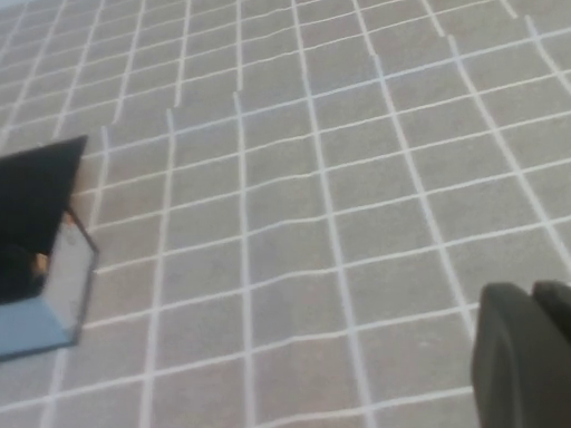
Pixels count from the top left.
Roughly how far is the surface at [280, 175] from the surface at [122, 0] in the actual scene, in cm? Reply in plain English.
The direct distance between the surface at [280, 175] and the surface at [122, 0] works out to 37.6 cm.
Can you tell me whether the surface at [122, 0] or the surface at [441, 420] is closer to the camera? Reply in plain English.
Comparing the surface at [122, 0] and the surface at [441, 420], the smaller distance from the camera belongs to the surface at [441, 420].
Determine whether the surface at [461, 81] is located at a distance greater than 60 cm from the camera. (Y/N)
N
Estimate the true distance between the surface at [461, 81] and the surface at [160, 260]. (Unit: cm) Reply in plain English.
The estimated distance from the surface at [160, 260] to the surface at [461, 81] is 21.7 cm.
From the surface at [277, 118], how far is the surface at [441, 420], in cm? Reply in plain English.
Going straight from the surface at [277, 118] to the surface at [441, 420] covers 24.1 cm.
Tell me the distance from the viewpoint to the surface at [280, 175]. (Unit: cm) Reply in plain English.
In this image, the depth of the surface at [280, 175] is roughly 39.8 cm.
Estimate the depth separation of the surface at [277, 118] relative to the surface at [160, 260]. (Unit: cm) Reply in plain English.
From the camera, the surface at [277, 118] is more distant than the surface at [160, 260] by 7.5 cm.
